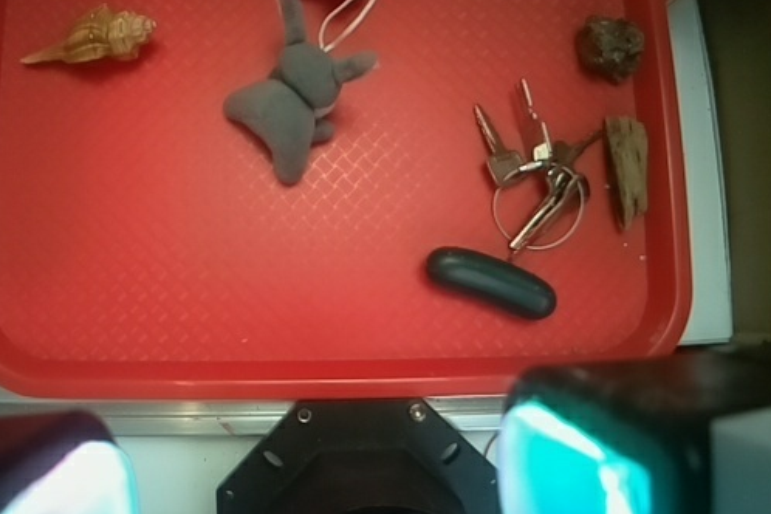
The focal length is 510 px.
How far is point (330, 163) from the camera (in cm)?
28.9
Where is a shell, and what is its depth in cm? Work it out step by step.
Location: (95, 37)
Opposite edges: (86, 14), (89, 60)
Size in the image = sqrt((89 - 86)**2 + (60 - 14)**2) = 46 px
Real size ~ 2.6 cm
Distance = focal length * real size / size in the image = 510 * 2.6 / 46 = 28.8 cm
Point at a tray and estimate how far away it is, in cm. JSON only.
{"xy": [161, 304], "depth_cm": 28.4}
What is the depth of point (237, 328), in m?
0.28
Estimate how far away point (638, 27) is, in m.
0.29
